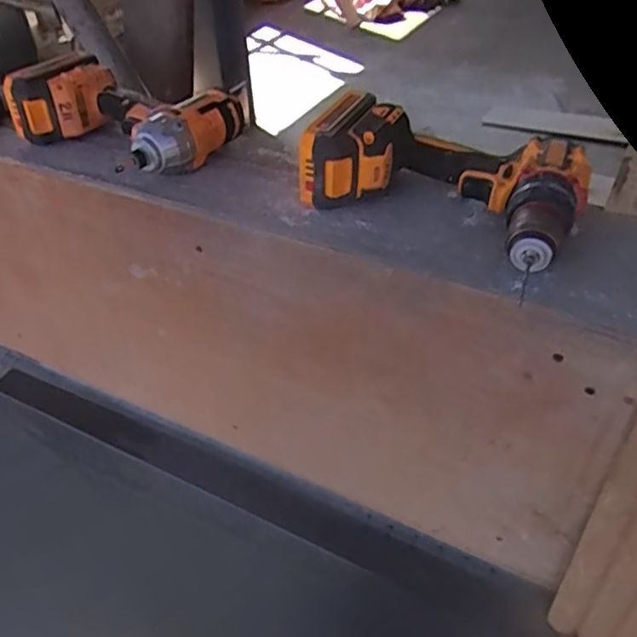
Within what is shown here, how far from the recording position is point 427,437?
62.4 cm

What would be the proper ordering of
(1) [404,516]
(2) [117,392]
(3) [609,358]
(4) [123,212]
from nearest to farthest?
1. (3) [609,358]
2. (4) [123,212]
3. (1) [404,516]
4. (2) [117,392]

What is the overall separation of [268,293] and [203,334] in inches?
5.92

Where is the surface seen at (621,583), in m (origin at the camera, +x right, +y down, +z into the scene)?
(0.275, 0.241, 0.561)

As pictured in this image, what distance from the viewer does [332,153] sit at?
556 mm

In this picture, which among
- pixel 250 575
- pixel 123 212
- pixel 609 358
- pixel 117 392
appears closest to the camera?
pixel 609 358

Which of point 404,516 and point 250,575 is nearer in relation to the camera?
point 404,516

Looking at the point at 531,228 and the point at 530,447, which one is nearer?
the point at 531,228

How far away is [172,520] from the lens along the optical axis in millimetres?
1870

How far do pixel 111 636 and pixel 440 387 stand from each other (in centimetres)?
177.7

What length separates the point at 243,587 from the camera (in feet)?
6.231

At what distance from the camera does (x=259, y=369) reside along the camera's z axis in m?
0.707

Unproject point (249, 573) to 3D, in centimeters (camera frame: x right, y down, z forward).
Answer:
(-21.3, 78.4, 190.1)

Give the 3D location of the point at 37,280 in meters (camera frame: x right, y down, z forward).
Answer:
(-0.387, -0.052, 0.853)

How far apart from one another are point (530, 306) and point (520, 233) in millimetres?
56

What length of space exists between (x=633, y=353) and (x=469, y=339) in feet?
0.399

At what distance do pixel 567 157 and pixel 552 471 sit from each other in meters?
0.276

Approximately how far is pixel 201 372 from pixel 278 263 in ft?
0.872

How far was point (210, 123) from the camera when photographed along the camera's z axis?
65.8 centimetres

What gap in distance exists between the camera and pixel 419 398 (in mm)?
596

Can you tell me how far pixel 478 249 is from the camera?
0.532m

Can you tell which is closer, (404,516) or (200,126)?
(200,126)

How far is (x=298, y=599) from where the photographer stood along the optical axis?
1864mm
